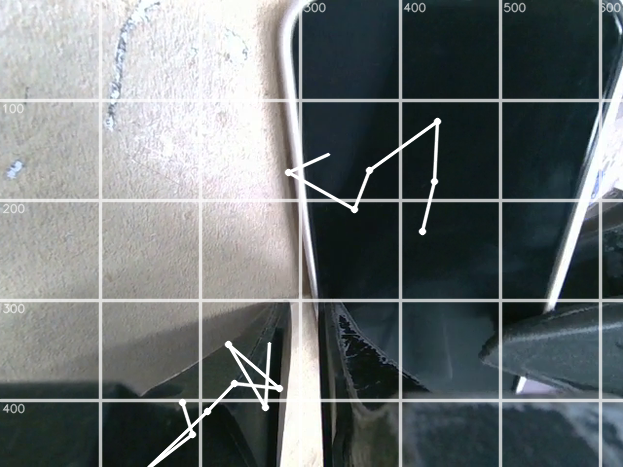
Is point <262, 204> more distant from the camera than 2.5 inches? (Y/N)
Y
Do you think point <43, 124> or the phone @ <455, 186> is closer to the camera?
point <43, 124>
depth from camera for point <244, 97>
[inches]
4.2 inches
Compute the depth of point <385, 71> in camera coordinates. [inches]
4.3 inches
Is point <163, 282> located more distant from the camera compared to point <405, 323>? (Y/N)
N
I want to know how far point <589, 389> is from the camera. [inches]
5.0 inches
